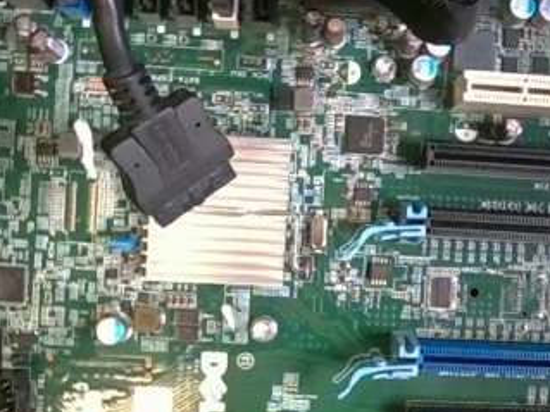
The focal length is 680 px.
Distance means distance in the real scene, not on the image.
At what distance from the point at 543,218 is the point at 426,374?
6.1cm

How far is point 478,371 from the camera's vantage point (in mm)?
204

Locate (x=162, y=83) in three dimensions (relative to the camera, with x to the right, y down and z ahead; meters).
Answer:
(-0.034, -0.037, 0.216)

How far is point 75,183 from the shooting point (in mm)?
216

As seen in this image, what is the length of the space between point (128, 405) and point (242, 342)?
40 millimetres

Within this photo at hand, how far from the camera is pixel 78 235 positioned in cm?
21.5

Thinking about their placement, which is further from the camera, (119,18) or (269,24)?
(269,24)

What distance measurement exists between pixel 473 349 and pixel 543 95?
79 millimetres

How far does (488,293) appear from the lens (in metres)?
0.21

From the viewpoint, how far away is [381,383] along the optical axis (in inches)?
8.21

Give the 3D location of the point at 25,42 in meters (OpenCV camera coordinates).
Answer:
(-0.075, -0.049, 0.217)

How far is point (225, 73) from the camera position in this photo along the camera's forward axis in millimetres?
216

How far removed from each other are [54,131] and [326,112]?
8.3cm

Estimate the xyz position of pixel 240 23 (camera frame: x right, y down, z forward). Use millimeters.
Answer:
(-10, -56, 216)

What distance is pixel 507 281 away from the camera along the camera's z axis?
20.9cm

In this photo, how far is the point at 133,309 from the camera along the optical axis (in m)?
0.21

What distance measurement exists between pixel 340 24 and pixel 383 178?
48mm

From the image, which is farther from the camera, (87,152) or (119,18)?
(87,152)

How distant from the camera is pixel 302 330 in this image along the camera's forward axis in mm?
210

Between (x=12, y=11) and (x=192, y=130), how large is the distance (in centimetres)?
10.5

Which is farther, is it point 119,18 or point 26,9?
point 26,9
